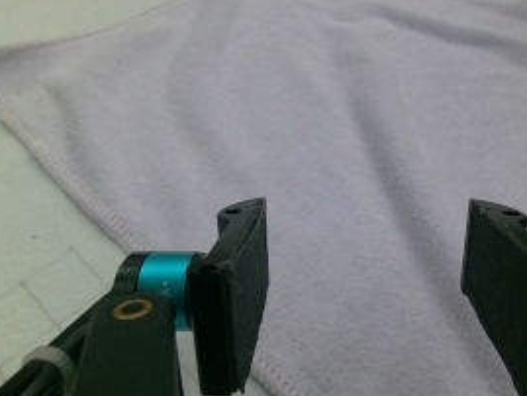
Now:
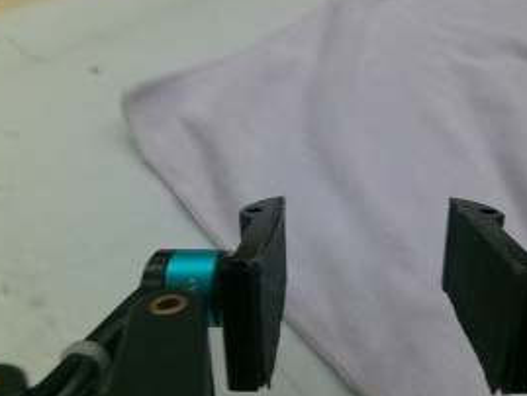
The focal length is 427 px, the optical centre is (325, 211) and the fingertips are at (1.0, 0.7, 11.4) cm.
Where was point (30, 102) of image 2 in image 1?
out of view
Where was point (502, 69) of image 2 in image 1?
[369, 29]
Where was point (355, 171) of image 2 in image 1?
[212, 121]
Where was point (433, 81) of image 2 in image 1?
[302, 42]
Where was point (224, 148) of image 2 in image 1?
[83, 105]
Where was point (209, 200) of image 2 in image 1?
[62, 152]
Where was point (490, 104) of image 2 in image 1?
[353, 59]
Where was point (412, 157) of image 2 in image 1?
[271, 107]
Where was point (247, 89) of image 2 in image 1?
[115, 55]
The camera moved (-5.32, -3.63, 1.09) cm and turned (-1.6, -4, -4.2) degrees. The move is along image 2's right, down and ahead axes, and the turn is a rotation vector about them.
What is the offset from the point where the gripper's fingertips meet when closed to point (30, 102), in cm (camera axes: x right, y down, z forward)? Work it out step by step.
In image 1: out of view, so can't triangulate
Depth by eye ≈ 22.0 cm
Right of the camera ≈ -15.4 cm
Down from the camera ≈ -5.7 cm
From the fingertips = (right, down, depth) − fingertips = (-15.4, -5.7, 22.0) − (1.0, 0.7, 11.4) = (-16.4, -6.4, 10.6) cm
If I closed now, would that point be between the fingertips? no
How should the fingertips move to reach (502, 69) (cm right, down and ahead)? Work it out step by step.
In image 1: (369, 29)
Lens distortion: small
Corrected for the turn = (369, 29) rotated by (1.6, 4, 4.2) degrees = (414, 18)
Shift in x = 414 − 502 = -88 px
Pixels from centre = 414 − 325 = 89 px
Depth = (focal length × move right − pixels from centre × move ahead) ÷ shift = (427 × (-5.32) − 89 × 1.09) ÷ (-88) = (-2271.64 − 97.01) ÷ (-88) = -2368.65 ÷ (-88) = 26.9 cm
Right of the camera = (x − centre x) × depth ÷ focal length = (502 − 325) × 26.9 ÷ 427 = 11.2 cm
Down from the camera = (y − centre y) × depth ÷ focal length = (69 − 211) × 26.9 ÷ 427 = -8.9 cm
From the fingertips = (right, down, depth) − fingertips = (11.2, -8.9, 26.9) − (1.0, 0.7, 11.4) = (10.2, -9.6, 15.5) cm
If I closed now, would that point be between the fingertips? no
